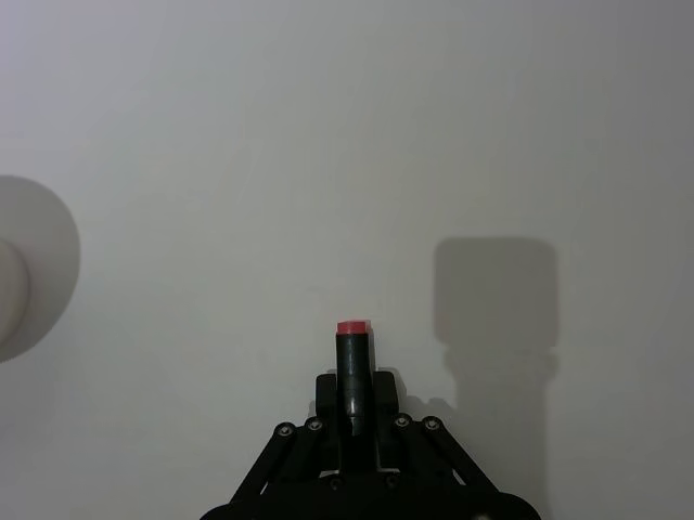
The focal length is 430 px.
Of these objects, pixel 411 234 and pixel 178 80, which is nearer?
pixel 411 234

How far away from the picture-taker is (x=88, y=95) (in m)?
0.215

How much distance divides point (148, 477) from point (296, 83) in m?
0.192

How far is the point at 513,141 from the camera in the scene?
0.644 feet

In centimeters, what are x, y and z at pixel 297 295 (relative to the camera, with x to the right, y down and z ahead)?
(-2.1, 1.5, 19.0)

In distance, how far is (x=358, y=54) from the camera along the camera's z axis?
209 millimetres

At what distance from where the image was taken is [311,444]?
0.130 metres

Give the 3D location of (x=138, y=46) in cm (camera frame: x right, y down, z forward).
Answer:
(-10.6, -11.0, 21.6)

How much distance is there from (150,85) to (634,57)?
9.25 inches

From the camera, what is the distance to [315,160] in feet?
0.660

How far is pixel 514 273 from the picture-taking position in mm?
186

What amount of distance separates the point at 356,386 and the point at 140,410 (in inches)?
4.06

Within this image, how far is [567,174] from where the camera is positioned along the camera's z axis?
0.630 feet

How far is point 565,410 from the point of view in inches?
6.93

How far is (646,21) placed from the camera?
201 mm

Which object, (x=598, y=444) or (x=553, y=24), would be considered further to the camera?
(x=553, y=24)

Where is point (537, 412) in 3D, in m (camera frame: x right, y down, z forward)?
(0.080, 0.063, 0.177)

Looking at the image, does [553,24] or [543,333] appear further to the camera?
[553,24]

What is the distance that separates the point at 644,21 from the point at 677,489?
8.20 inches

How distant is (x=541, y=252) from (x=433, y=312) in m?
0.055

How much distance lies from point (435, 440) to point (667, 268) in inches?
5.22
